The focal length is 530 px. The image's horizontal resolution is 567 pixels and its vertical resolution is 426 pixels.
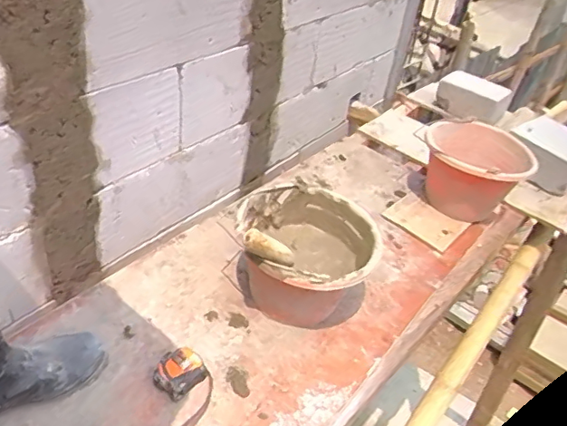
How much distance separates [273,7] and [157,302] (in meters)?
0.74

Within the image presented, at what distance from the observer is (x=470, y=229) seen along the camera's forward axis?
136.3 cm

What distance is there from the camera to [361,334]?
986 mm

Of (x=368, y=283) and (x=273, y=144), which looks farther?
(x=273, y=144)

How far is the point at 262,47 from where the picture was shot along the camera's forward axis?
4.293 ft

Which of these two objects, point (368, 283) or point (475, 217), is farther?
point (475, 217)

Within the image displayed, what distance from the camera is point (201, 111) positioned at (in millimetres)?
1212

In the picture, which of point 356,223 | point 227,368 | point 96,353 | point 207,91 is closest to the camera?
point 96,353

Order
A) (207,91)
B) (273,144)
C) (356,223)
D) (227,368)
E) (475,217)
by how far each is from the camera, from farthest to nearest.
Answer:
(273,144) > (475,217) > (207,91) > (356,223) > (227,368)

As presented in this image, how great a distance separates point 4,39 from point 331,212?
60.4 cm

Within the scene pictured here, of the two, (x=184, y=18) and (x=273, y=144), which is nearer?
(x=184, y=18)

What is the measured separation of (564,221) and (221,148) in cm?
98.7

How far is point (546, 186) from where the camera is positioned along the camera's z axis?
161.5 centimetres

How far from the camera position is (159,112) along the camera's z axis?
3.633 ft

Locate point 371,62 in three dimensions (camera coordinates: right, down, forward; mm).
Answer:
(322, -547, 1951)

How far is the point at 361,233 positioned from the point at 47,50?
0.61 metres

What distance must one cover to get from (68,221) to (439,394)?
3.077ft

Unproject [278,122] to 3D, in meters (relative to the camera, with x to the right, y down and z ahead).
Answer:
(-0.014, -0.262, 1.551)

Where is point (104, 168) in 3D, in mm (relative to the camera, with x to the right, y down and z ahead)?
(-351, -88, 1049)

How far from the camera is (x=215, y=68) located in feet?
3.93

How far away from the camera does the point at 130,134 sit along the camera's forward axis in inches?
41.99

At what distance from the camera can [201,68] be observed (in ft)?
3.80

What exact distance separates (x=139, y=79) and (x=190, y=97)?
15.3 cm
